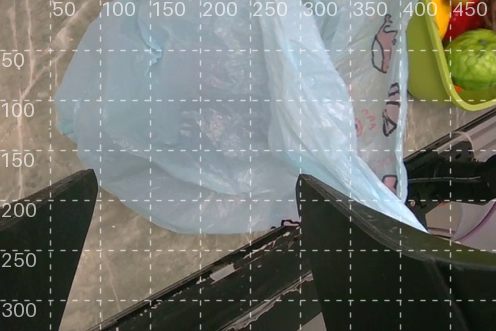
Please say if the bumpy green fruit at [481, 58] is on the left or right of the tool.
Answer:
Should be right.
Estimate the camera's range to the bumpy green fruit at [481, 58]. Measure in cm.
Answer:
The camera is 41 cm from the bumpy green fruit at [481, 58].
